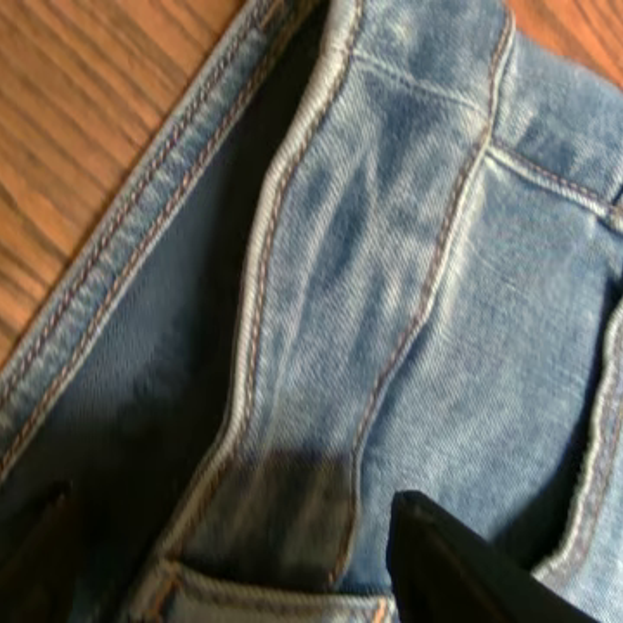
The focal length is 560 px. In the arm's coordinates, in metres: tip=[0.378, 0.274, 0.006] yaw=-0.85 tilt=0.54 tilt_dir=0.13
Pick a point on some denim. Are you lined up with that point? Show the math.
Denim: at (421, 286)
Going straight down, the gripper lands at: (227, 503)
Error right in the picture ≈ 0.038 m
Error up in the picture ≈ 0.039 m
Picture right, in the arm's axes = (cos(yaw), sin(yaw)) = (cos(-0.85), sin(-0.85)) = (0.660, -0.751)
Picture up, in the arm's axes = (-sin(yaw), cos(yaw)) = (0.751, 0.660)
Move = error right × picture right + error up × picture up = 0.038 × (0.660, -0.751) + 0.039 × (0.751, 0.660) = (0.054, -0.003) m
Target = tip + move = (0.378, 0.274) + (0.054, -0.003) = (0.432, 0.271) m
Distance to move = √(0.054² + (-0.003)²) = 0.054 m
Lined up (within 0.02 m)? 0.054 ≥ 0.02, so no
